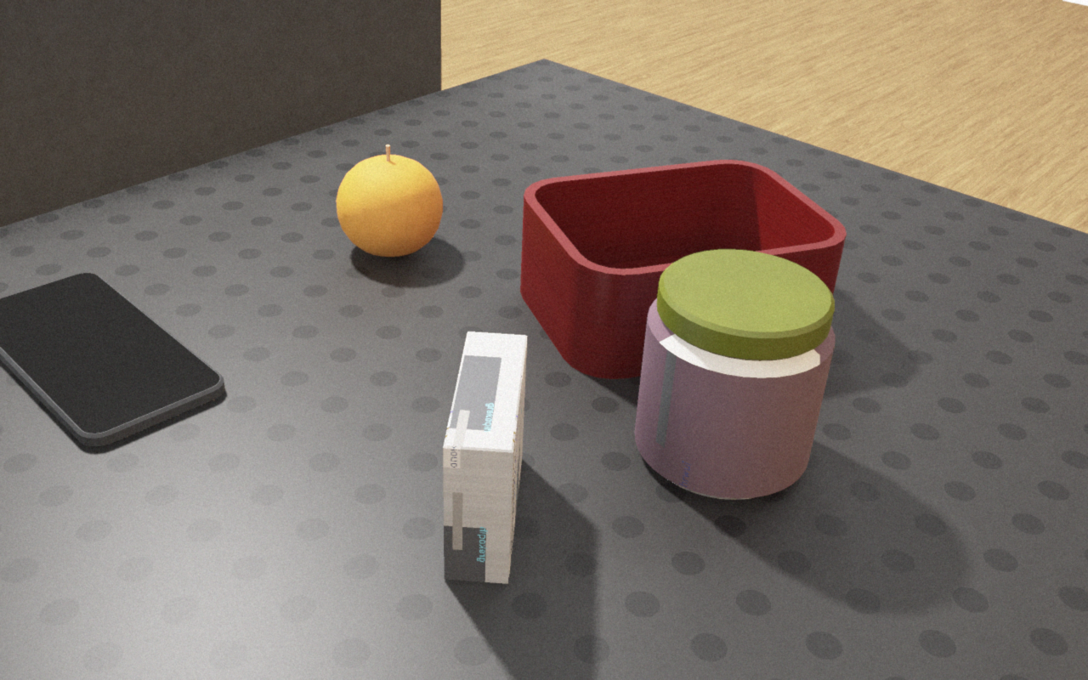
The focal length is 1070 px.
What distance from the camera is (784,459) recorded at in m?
0.497

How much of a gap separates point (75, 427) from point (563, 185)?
30.7 cm

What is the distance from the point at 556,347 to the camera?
0.616 metres

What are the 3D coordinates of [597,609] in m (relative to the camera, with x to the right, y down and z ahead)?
(0.022, 0.113, 0.447)

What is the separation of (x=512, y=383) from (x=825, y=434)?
0.628 ft

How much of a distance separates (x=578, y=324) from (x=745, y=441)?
0.440ft

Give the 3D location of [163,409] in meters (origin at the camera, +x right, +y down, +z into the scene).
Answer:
(-0.191, 0.035, 0.538)

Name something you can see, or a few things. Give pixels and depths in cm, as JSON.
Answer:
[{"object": "box", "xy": [484, 458], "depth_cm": 42.1}, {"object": "phone", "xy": [100, 359], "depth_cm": 57.1}]

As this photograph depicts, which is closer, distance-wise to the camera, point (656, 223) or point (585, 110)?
point (656, 223)

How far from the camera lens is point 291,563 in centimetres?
46.2

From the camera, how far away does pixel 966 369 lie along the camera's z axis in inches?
24.28

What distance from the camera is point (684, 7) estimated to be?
406.2 centimetres

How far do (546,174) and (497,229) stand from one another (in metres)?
0.103

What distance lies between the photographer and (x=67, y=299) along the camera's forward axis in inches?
24.47

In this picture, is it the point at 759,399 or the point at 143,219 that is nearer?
the point at 759,399

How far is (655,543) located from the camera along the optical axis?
1.583 feet

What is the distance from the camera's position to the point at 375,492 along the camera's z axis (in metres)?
0.503

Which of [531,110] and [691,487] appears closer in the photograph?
[691,487]
